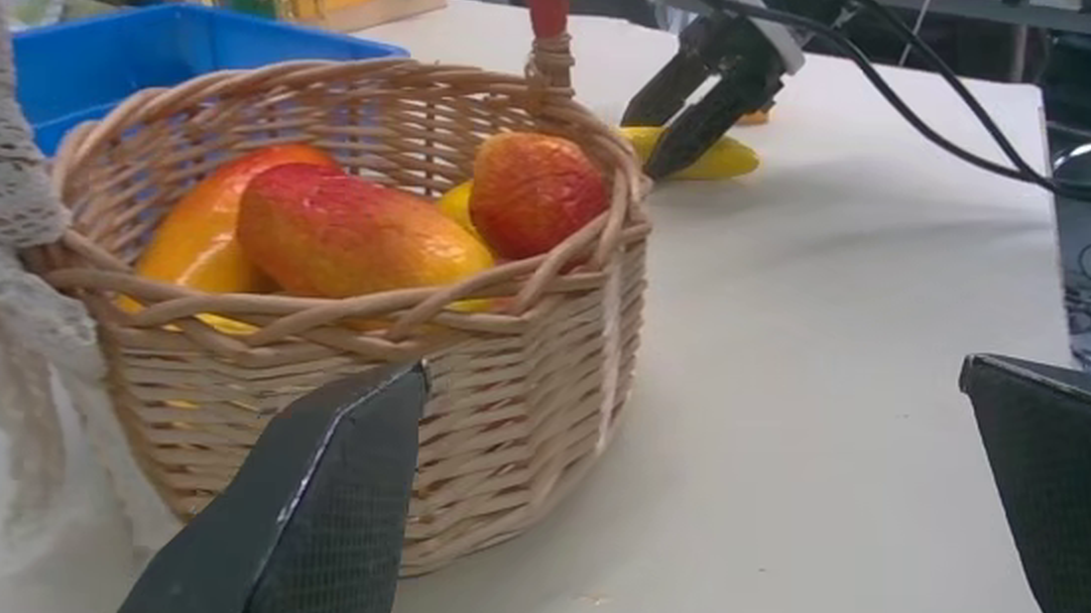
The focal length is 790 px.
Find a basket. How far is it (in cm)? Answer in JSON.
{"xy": [532, 373], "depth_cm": 21.3}
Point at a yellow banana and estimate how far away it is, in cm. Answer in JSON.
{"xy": [730, 159], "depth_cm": 48.1}
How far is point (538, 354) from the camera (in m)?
0.211
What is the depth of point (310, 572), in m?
0.065
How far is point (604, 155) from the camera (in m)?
0.276
